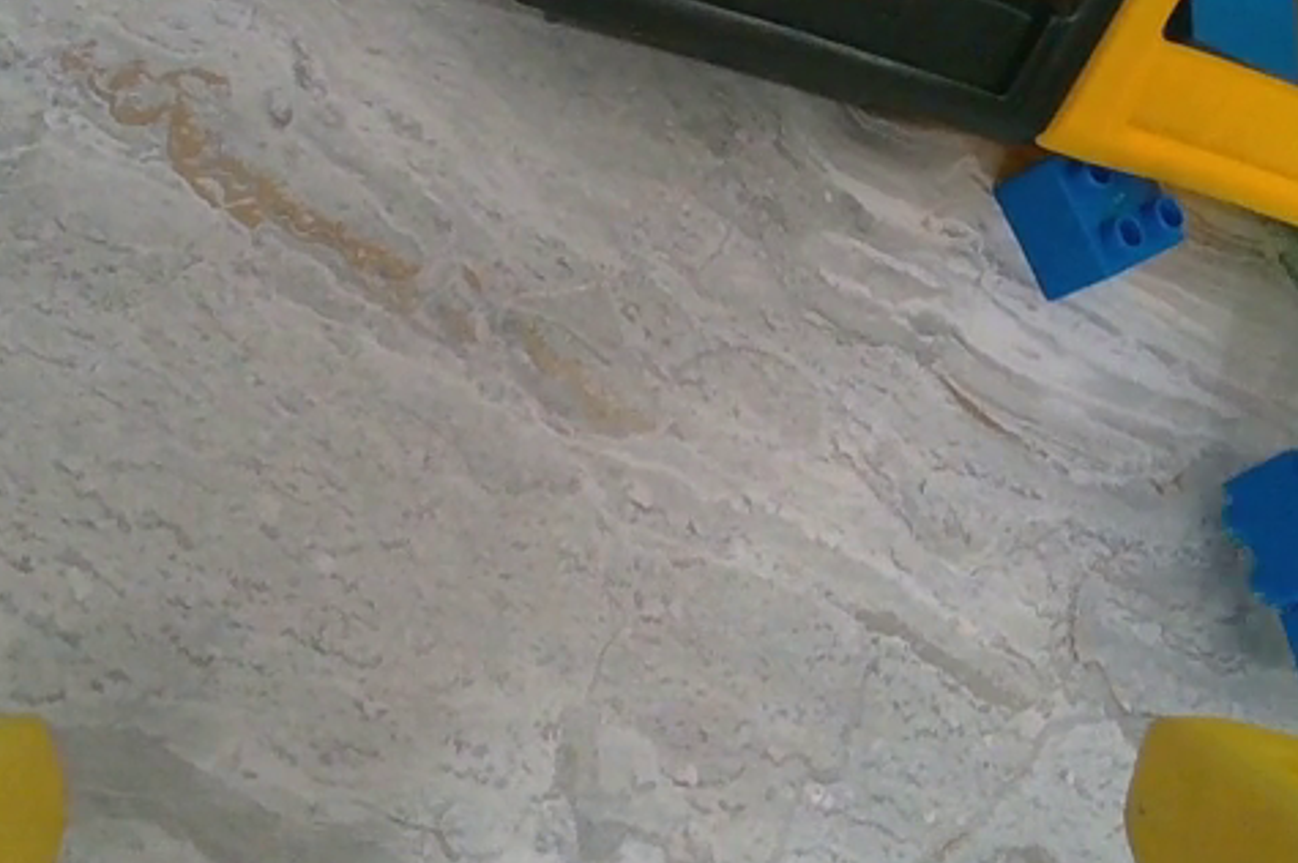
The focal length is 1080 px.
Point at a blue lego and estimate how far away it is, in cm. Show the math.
Pixel: (1086, 222)
Edges: (1023, 245), (1153, 183)
Size in the image = √((1153 - 1023)² + (245 - 183)²) = 144 px
Actual size ≈ 3.3 cm
Depth = focal length × actual size / size in the image = 1080 × 3.3 / 144 = 24.8 cm
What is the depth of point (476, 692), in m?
0.186
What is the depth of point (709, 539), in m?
0.210
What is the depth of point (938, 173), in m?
0.258
